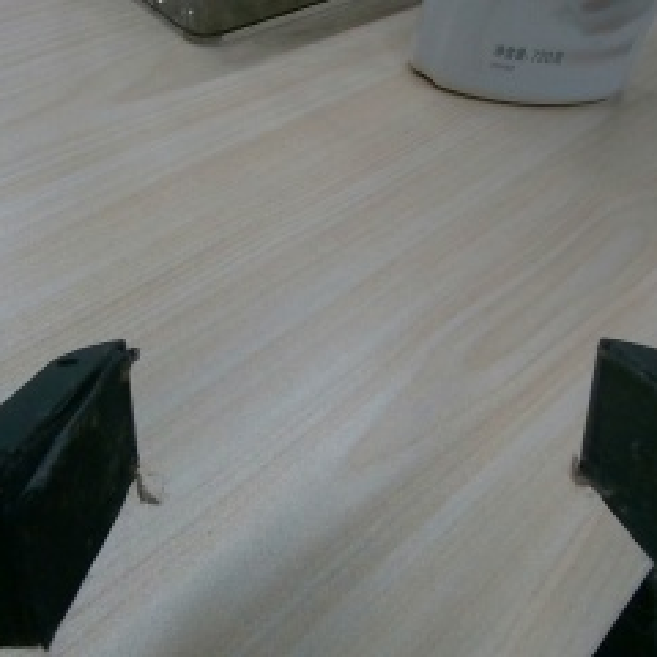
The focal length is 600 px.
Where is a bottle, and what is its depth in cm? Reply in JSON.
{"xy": [518, 50], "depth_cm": 25.2}
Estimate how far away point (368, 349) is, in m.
0.18
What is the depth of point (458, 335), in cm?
18.4
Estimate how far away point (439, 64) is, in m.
0.27
